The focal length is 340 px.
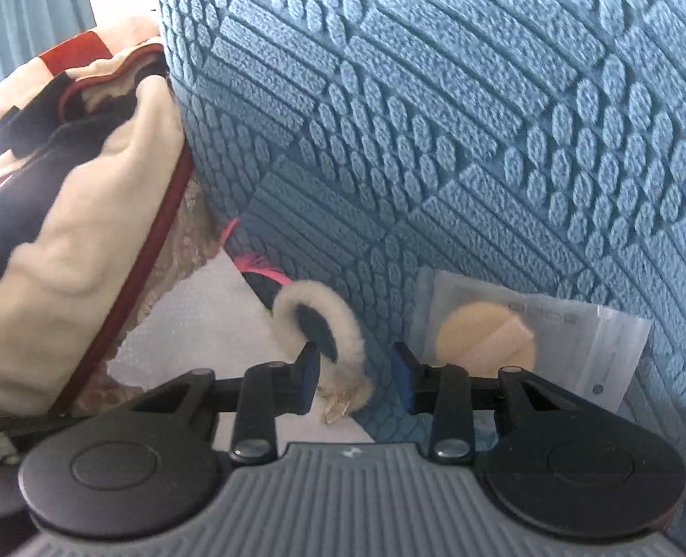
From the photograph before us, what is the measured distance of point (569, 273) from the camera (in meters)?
0.105

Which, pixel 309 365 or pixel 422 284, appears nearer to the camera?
pixel 309 365

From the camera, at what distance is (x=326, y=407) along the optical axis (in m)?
0.176

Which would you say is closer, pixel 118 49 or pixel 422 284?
pixel 422 284

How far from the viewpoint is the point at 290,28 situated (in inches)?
3.99

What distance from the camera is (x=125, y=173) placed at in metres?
0.150

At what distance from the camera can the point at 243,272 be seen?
0.667 feet

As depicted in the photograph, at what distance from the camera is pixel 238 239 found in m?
0.192

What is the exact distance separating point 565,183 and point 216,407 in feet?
0.407

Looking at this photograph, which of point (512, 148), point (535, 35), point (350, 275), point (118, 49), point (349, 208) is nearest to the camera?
point (535, 35)

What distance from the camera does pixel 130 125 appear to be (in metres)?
0.160

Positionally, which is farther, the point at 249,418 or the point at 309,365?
the point at 309,365

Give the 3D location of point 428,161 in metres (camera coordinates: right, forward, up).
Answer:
(0.030, 0.111, 0.041)

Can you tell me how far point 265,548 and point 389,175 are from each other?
4.80 inches

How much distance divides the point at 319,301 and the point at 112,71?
0.244m

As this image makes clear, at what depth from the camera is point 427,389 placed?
9.1cm

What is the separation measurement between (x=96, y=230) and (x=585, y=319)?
0.762 ft

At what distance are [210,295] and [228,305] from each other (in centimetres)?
1.2

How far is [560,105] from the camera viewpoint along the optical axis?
7.3 cm

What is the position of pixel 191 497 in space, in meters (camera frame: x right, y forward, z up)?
(-0.025, 0.042, -0.035)

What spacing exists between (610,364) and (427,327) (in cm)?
8.9

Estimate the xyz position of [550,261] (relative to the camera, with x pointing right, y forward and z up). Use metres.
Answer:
(0.076, 0.108, 0.006)

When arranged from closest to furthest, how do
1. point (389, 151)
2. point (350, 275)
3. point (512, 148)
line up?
point (512, 148) → point (389, 151) → point (350, 275)
